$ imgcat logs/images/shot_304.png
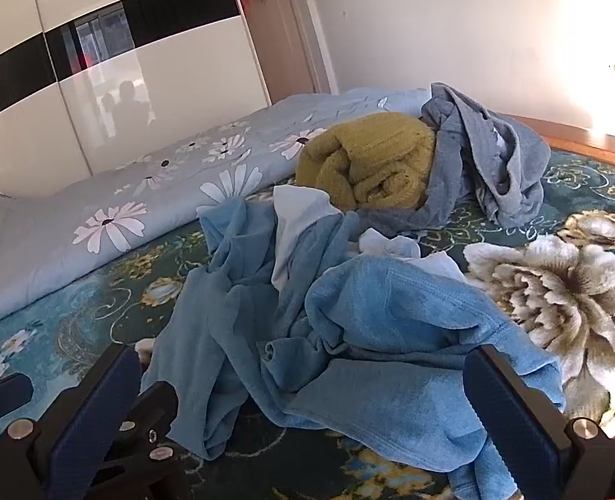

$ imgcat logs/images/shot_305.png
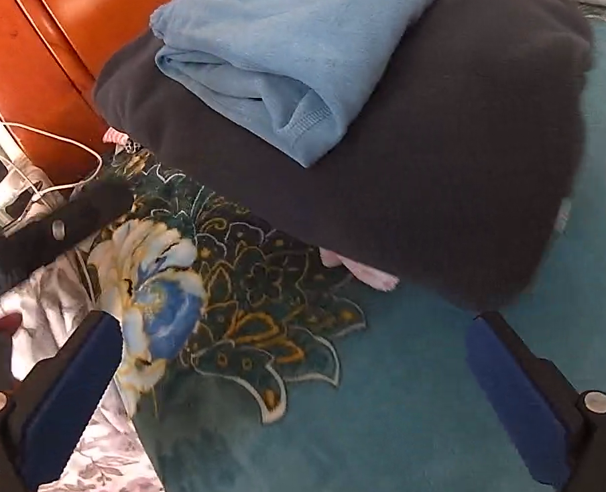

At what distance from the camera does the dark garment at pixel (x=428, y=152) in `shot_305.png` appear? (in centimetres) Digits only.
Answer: 15.5
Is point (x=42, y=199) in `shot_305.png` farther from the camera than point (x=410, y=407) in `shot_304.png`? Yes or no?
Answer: yes
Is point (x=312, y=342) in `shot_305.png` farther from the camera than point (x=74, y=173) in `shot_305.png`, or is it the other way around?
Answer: point (x=74, y=173) in `shot_305.png`
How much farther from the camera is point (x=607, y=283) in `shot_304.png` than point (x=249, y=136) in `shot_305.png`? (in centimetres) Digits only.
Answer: 8.6
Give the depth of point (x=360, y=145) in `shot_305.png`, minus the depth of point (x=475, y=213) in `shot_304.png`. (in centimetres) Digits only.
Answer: -30.1
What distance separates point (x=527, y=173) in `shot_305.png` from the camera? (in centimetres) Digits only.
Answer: 13.2
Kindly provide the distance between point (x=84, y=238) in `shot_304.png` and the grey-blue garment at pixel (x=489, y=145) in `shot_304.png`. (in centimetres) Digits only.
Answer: 74.9
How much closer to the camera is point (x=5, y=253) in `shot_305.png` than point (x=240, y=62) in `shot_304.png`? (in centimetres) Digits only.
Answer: 171.7
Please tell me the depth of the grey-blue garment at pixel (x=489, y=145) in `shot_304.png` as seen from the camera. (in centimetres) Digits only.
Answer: 41.1
